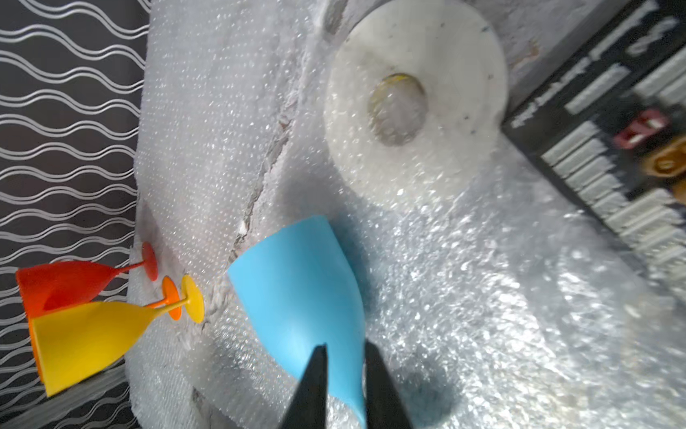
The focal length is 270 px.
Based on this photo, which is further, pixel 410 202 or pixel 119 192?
pixel 119 192

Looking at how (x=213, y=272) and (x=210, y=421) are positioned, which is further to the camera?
(x=210, y=421)

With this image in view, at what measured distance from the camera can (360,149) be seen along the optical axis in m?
0.203

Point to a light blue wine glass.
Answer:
[303,293]

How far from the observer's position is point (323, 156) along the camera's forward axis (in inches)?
9.02

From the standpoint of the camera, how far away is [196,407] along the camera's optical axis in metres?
0.498

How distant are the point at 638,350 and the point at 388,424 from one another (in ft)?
0.479

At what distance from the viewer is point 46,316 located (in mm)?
329

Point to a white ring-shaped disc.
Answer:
(417, 93)

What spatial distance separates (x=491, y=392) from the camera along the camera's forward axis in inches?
6.81

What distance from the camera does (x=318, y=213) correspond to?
9.62 inches

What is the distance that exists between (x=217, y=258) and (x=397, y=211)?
277 mm

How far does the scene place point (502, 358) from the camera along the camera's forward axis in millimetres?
166

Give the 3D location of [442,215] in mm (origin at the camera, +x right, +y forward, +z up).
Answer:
(65, 176, 0)

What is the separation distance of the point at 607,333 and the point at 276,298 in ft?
0.587

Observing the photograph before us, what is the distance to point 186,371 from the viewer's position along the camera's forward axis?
19.82 inches

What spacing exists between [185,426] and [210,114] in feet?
1.836

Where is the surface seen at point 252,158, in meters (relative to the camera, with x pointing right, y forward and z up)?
(-0.096, 0.292, 0.056)
